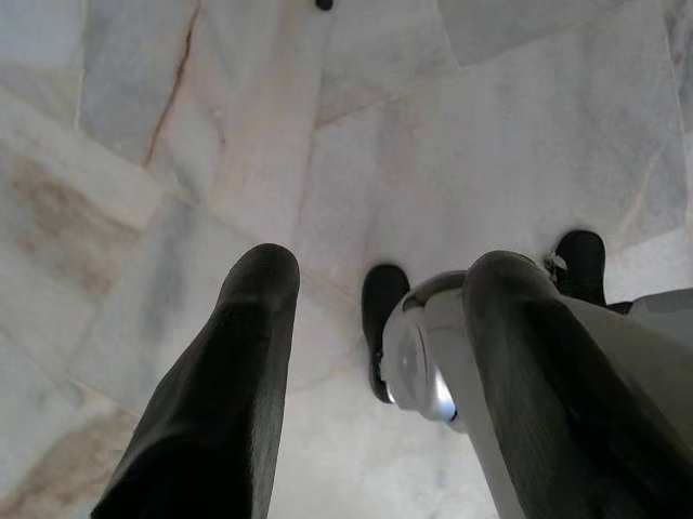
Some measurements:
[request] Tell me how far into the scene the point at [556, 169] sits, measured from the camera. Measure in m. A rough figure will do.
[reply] 0.63
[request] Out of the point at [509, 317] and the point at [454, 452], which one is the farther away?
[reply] point at [454, 452]
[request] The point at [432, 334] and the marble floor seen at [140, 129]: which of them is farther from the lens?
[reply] marble floor seen at [140, 129]
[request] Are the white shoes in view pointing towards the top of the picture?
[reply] The shoes do point roughly towards the top, but they are black, not white.
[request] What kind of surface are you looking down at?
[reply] You're looking down at a floor of pale, veined stone tiles that look like marble.
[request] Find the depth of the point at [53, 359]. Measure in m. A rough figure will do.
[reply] 0.64
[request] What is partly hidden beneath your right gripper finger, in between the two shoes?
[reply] A smooth, rounded silver-white object, which looks like part of a robot, is beneath it.
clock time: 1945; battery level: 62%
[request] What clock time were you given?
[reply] 1945
